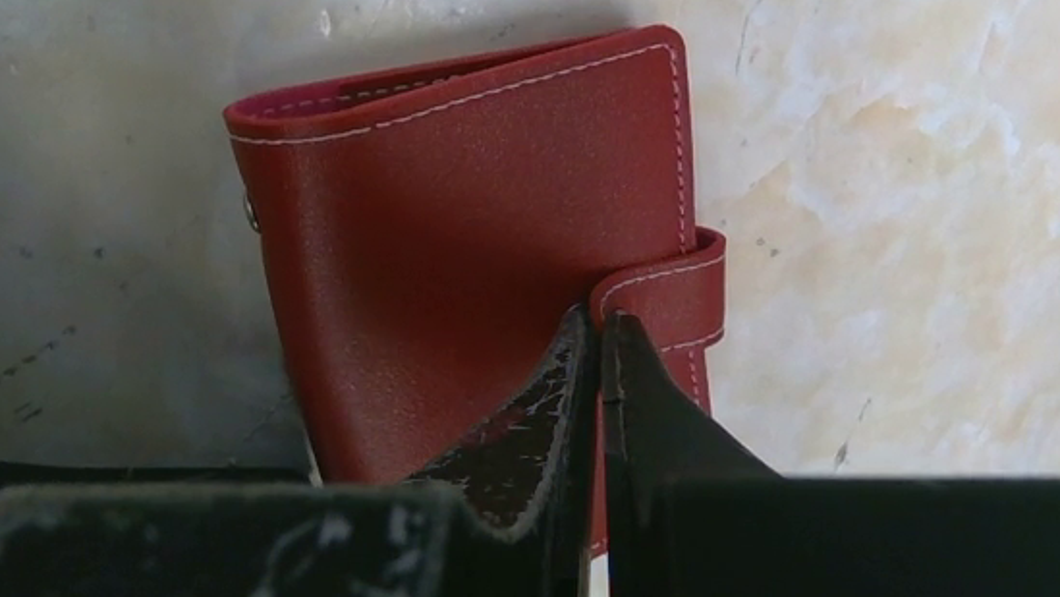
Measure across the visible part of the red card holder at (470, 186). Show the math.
Actual size ≈ 7.3 cm
Edge pixels: (272, 298), (692, 212)
Apparent size = √((692 − 272)² + (298 − 212)²) = 429 px
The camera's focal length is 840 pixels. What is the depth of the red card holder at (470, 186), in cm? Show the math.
Depth = focal length × actual size / apparent size = 840 × 7.3 / 429 = 14.3 cm
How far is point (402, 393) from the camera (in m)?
0.142
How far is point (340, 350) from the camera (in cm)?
13.4
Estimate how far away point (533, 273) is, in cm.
14.5
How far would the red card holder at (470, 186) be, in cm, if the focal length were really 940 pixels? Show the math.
Depth = focal length × actual size / apparent size = 940 × 7.3 / 429 = 16.0 cm
